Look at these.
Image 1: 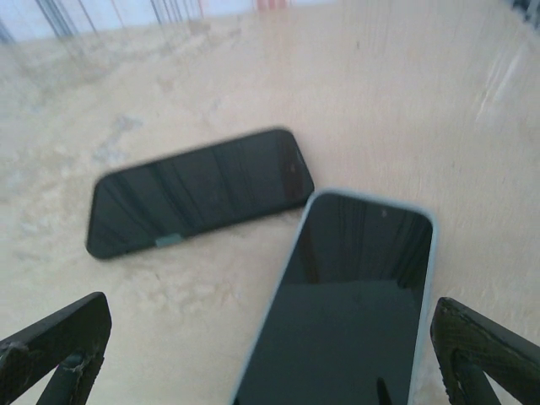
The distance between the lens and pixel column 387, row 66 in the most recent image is 30 centimetres.
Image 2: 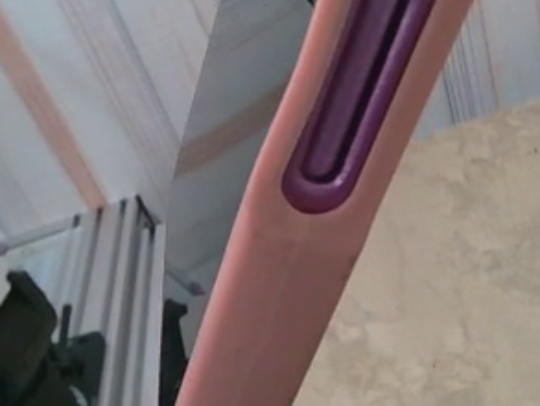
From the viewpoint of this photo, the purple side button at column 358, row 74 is 6 centimetres away.
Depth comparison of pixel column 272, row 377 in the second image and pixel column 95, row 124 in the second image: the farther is pixel column 95, row 124 in the second image.
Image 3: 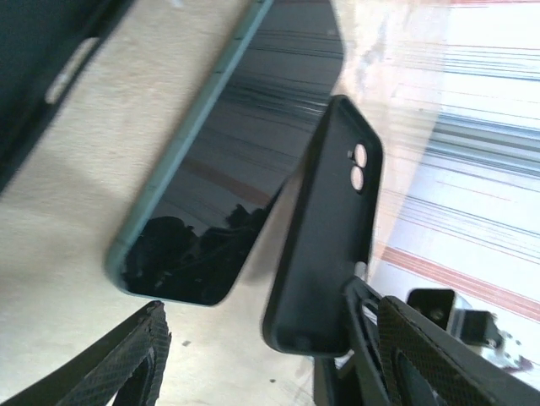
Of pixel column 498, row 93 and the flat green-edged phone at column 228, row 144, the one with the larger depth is pixel column 498, row 93.
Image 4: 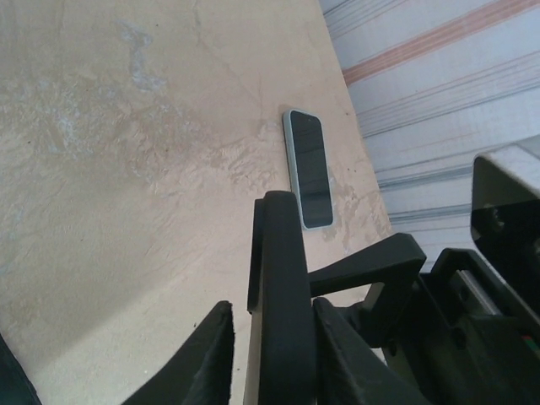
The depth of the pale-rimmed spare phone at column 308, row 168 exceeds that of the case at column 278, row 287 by 34 centimetres.
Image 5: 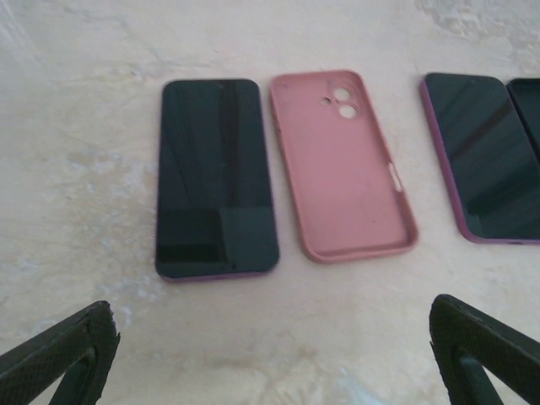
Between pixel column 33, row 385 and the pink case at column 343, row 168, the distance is 20 centimetres.
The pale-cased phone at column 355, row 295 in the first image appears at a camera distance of 17 centimetres.
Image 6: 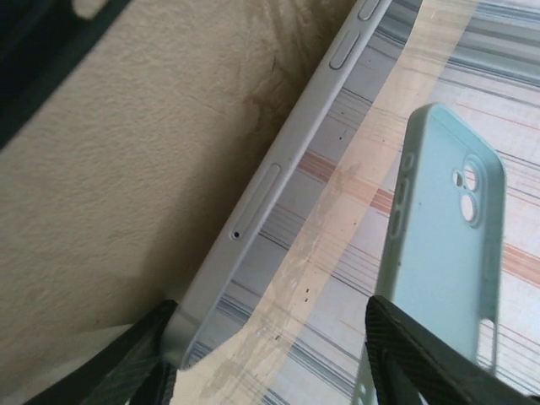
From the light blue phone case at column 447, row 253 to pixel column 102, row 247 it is 15 centimetres.
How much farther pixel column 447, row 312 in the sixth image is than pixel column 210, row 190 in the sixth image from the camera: 6 centimetres.
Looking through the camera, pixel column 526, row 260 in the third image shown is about 53 centimetres away.
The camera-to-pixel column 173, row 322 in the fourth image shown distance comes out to 26 centimetres.
